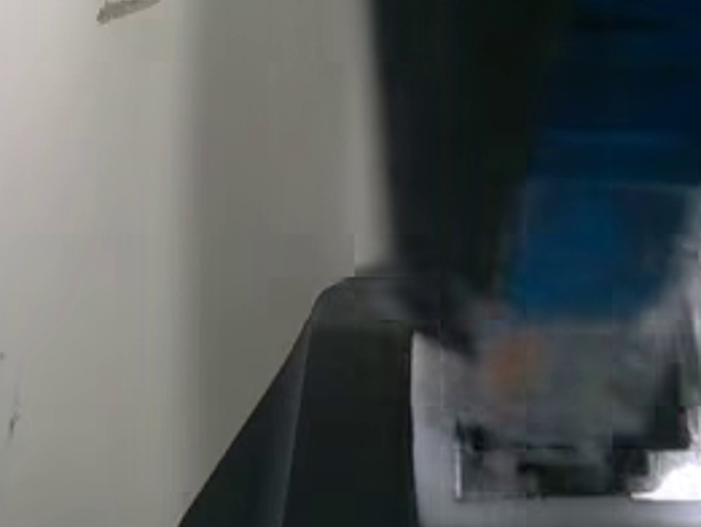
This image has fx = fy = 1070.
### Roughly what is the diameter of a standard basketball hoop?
About 46 cm (18 inches)

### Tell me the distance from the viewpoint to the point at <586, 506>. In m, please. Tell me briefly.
The depth of the point at <586, 506> is 0.066 meters.

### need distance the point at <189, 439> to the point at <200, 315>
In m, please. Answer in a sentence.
Going straight from the point at <189, 439> to the point at <200, 315> covers 0.013 meters.

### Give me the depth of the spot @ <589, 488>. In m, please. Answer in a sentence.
Judging by eye, the spot @ <589, 488> is 0.066 meters from the camera.

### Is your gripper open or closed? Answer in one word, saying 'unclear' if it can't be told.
Unclear

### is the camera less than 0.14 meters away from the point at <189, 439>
Yes

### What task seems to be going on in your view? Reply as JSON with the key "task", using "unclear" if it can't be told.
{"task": "unclear"}

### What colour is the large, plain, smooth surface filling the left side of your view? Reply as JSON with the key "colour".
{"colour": "light grey"}

